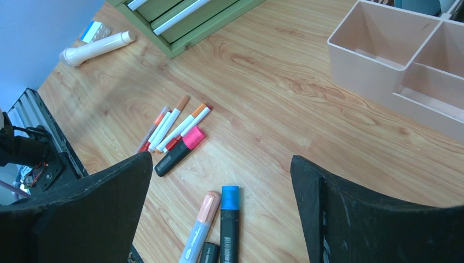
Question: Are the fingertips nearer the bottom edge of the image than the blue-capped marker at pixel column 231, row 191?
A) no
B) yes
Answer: A) no

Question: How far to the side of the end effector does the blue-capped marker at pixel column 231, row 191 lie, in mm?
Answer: 8 millimetres to the right

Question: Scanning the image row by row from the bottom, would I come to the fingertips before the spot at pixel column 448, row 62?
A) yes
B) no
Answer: A) yes

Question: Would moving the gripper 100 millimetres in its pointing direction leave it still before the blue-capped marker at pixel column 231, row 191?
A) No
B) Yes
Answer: A) No

